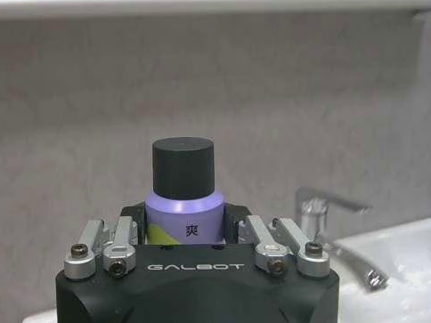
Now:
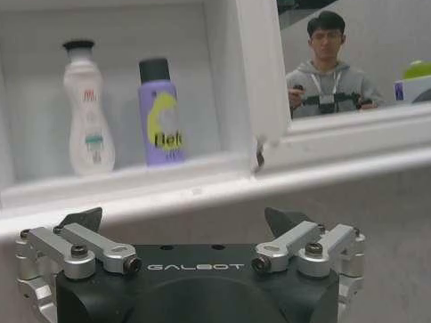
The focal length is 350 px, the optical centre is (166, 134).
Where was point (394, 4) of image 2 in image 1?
out of view
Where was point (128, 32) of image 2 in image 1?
out of view
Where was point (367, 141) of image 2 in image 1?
out of view
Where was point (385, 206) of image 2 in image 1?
[318, 74]
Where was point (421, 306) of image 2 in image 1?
[345, 172]
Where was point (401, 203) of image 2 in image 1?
[334, 73]
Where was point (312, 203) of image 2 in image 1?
[246, 61]
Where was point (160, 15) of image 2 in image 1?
out of view
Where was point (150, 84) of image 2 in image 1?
out of view
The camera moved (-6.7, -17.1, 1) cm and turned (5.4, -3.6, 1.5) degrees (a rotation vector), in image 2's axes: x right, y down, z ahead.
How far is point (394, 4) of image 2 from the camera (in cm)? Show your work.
Same point in image 1: out of view, so can't triangulate
Estimated depth: about 46.6 cm
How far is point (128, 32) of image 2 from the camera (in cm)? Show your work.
Same point in image 1: out of view, so can't triangulate
Estimated depth: about 46.7 cm
